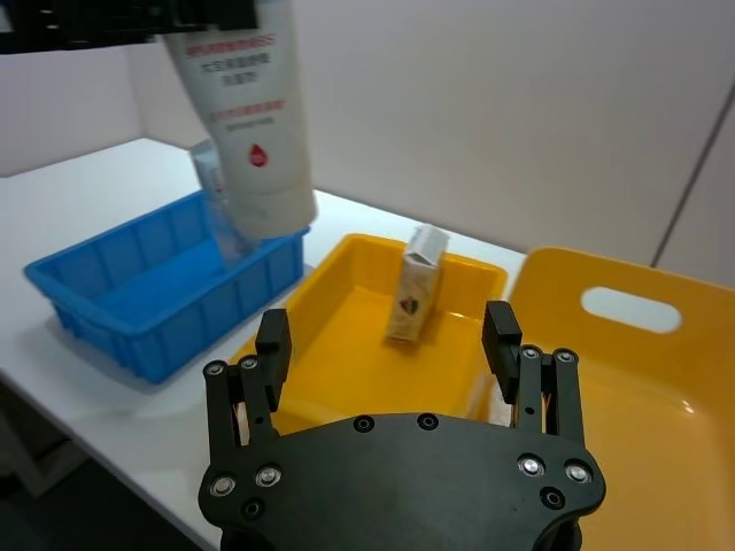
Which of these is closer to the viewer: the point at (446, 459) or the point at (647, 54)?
point at (446, 459)
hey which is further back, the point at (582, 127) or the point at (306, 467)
point at (582, 127)
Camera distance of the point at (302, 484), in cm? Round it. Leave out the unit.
11
